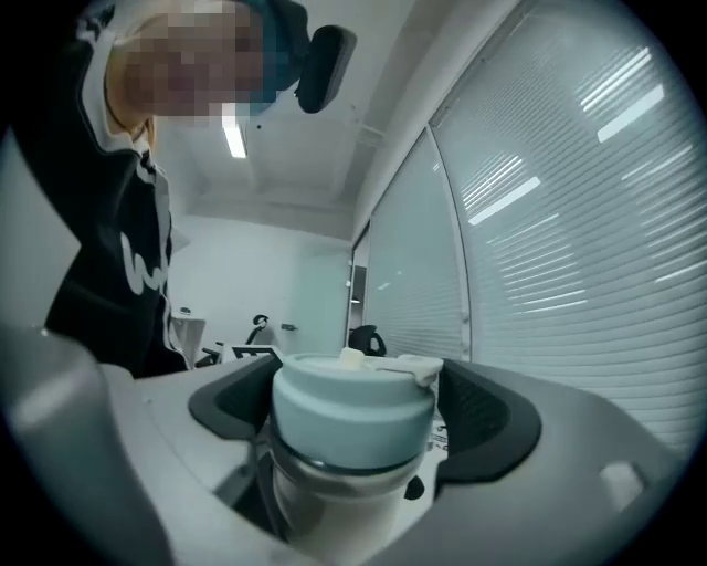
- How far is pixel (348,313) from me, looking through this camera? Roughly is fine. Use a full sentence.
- The distance between the lens and pixel (348,313) is 8 ft.
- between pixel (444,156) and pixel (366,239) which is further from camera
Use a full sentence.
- Between pixel (444,156) and pixel (366,239), the object deeper in the scene is pixel (366,239).
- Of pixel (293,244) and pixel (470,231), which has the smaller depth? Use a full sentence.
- From the camera's viewpoint, the closer of pixel (293,244) and pixel (470,231) is pixel (470,231).
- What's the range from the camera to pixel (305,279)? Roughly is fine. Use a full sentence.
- Pixel (305,279) lies at roughly 8 ft from the camera.
